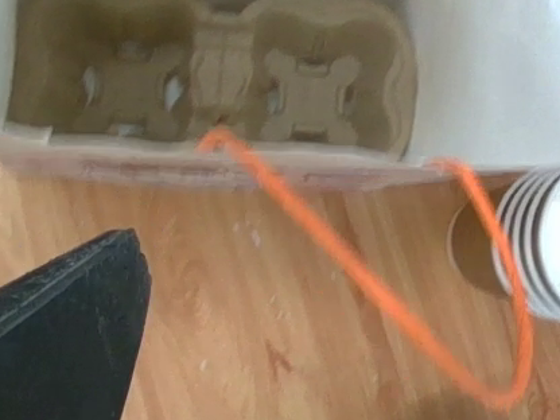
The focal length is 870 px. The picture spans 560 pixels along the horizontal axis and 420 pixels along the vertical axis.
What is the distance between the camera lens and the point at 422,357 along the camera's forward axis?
0.56 metres

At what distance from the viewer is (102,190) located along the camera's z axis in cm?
51.5

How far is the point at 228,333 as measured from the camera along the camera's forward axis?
52.9 centimetres

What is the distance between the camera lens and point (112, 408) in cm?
13.7

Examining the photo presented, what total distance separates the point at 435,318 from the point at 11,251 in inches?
10.17

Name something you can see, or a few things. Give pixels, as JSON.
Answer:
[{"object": "carrier", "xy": [206, 65]}]

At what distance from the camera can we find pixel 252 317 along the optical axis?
53.3 cm

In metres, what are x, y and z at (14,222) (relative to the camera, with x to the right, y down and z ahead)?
(-0.144, 0.006, 0.504)

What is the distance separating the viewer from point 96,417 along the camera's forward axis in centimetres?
13.1

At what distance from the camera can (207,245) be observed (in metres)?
0.53

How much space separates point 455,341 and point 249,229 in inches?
6.10

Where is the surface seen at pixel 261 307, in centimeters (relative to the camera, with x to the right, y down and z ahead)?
(-0.9, 5.8, 53.5)

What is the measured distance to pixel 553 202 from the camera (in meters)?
0.42
